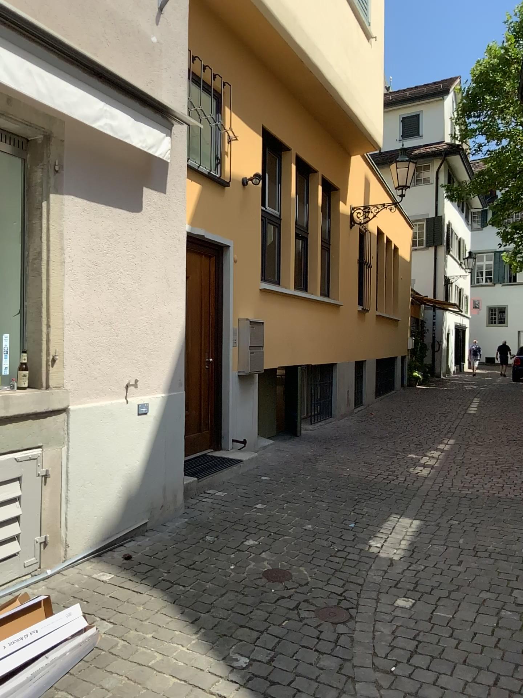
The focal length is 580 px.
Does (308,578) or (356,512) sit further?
(356,512)

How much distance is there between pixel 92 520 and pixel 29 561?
0.51m

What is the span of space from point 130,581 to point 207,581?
45 cm

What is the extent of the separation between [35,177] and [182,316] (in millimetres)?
1595

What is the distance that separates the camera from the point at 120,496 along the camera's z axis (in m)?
4.06

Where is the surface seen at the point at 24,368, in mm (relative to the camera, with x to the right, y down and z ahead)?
(-1468, 130, 3588)

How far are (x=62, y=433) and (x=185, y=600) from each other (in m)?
1.23

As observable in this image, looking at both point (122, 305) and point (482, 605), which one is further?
point (122, 305)

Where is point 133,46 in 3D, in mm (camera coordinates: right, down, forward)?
(-908, -2111, 4090)

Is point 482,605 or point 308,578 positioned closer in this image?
point 482,605

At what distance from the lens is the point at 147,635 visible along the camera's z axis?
2.85 m

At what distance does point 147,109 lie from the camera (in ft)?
13.4

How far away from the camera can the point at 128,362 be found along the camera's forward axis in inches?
163

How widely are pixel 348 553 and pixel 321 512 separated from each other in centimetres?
84

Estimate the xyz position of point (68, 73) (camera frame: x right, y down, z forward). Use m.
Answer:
(-1.11, -1.55, 3.31)

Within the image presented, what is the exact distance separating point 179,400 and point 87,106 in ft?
7.33

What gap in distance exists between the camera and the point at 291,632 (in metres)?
2.97

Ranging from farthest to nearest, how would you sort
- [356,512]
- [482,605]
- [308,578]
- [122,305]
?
[356,512], [122,305], [308,578], [482,605]

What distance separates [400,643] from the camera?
290 cm

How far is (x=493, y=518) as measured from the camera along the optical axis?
4.80 metres

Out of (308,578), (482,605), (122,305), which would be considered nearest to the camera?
(482,605)

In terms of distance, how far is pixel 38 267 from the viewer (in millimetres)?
3557

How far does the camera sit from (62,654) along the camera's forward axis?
8.00ft
